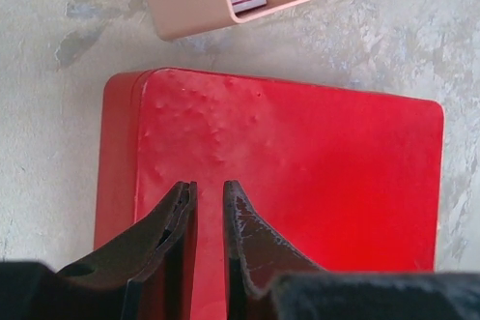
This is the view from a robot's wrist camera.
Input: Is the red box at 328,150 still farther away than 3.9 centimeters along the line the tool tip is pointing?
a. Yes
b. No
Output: a.
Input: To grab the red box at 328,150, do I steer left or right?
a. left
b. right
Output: b.
